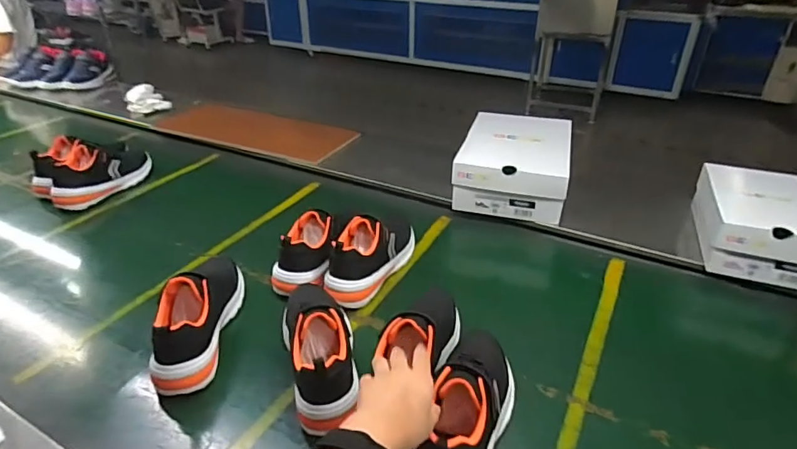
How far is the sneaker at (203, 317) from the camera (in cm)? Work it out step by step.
Opposite edges: (218, 256), (164, 396)
Physical span across the view ~ 22.5 cm
Span in pixels = sqrt((218 - 164)**2 + (396 - 256)**2) = 150 px
Focal length ~ 480 px
Distance from the camera = focal length * physical span / span in pixels = 480 * 22.5 / 150 = 72.0 cm
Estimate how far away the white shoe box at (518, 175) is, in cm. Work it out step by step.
Opposite edges: (451, 168), (570, 168)
Physical span across the view ~ 26.7 cm
Span in pixels = 570 - 451 = 119 px
Distance from the camera = focal length * physical span / span in pixels = 480 * 26.7 / 119 = 107.7 cm
